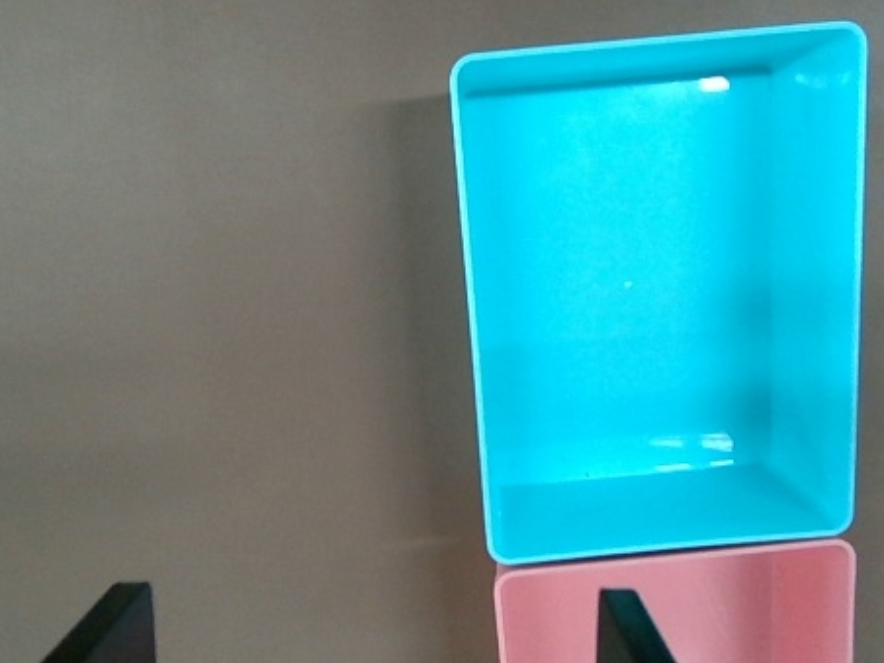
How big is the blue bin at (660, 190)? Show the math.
Actual size ≈ 31.8 cm
Opposite edges: (656, 40), (696, 547)
Apparent size = sqrt((696 - 656)^2 + (547 - 40)^2) = 509 px
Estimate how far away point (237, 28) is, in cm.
52.0
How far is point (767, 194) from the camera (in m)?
0.543
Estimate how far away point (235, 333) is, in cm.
56.2
